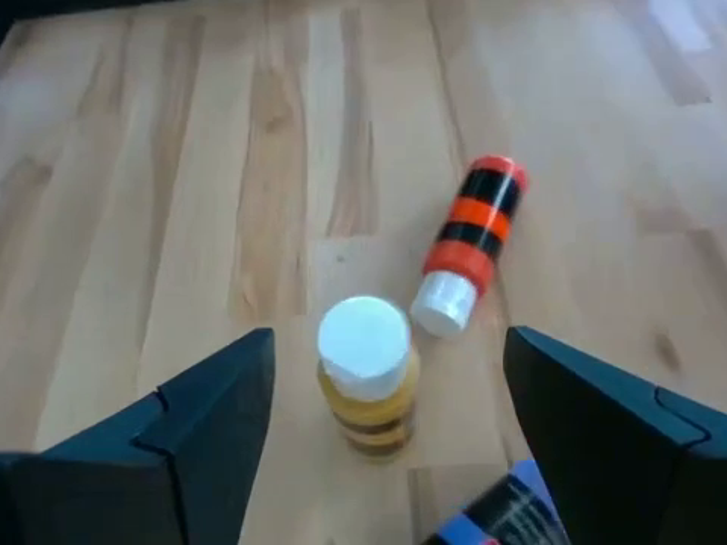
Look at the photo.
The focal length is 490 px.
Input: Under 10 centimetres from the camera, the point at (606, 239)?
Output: Nope
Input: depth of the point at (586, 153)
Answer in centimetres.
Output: 30.4
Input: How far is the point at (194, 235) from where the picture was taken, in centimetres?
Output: 29.4
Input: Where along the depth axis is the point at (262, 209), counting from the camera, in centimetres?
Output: 30.1
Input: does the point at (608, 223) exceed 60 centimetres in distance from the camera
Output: Nope
